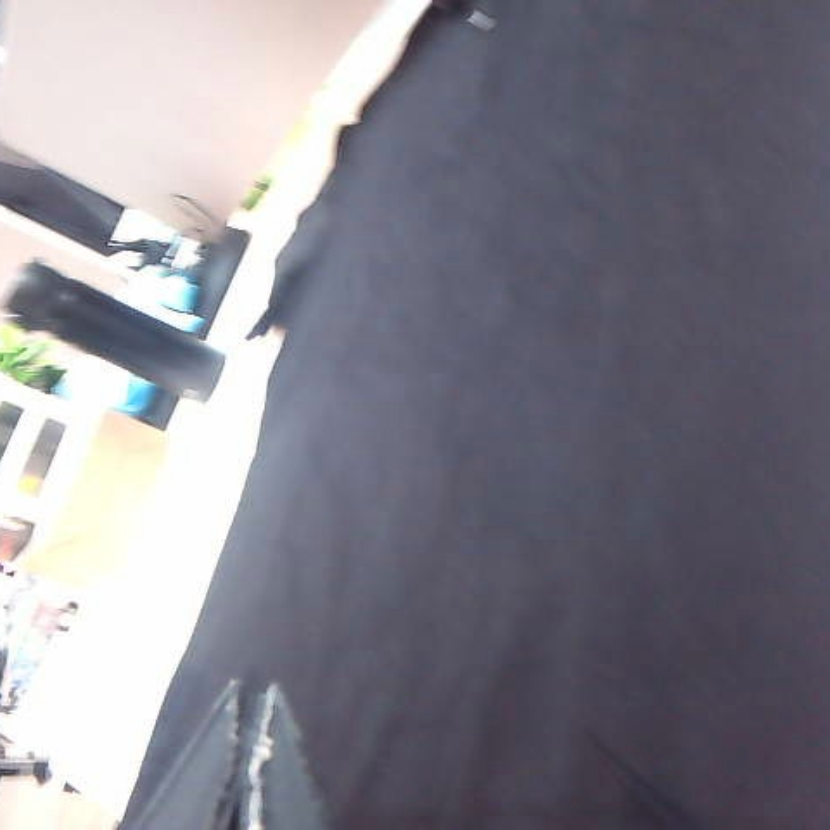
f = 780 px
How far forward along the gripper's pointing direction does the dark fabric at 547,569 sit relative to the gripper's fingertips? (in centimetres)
13.5cm
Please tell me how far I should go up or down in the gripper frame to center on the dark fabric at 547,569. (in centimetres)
Down: 9.9cm
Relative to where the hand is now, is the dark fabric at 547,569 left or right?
Right
